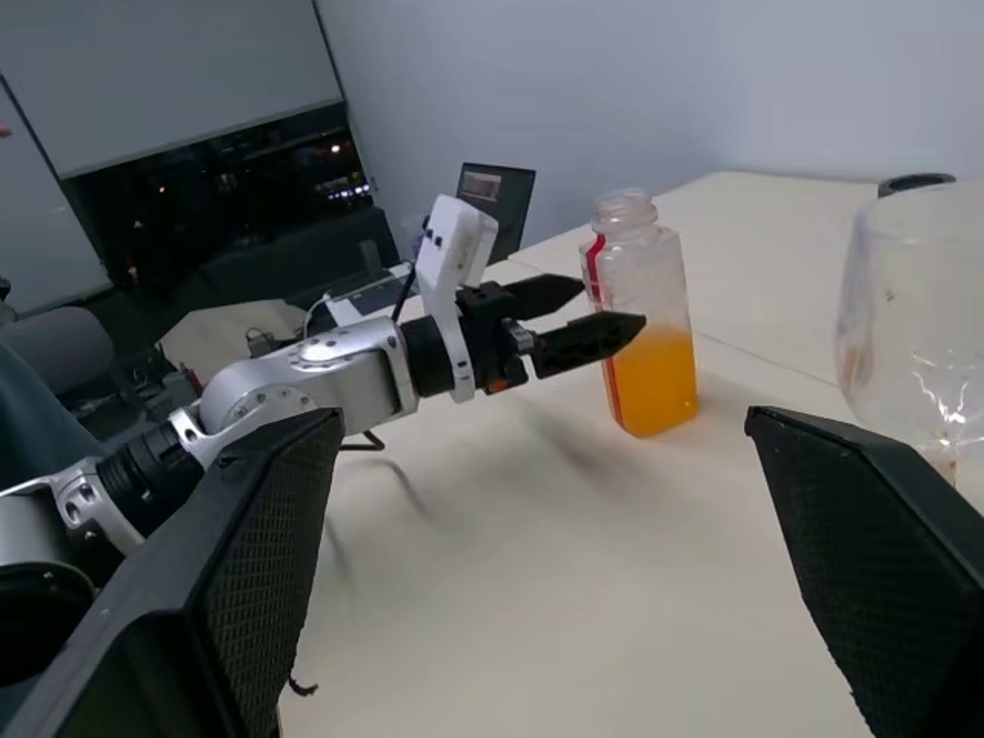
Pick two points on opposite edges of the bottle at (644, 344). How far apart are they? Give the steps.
True size ≈ 16.0 cm
Edges: (622, 191), (657, 432)
Apparent size = √((657 − 622)² + (432 − 191)²) = 244 px
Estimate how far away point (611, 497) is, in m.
0.367
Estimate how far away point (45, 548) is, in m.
0.266
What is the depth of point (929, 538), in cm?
6.2
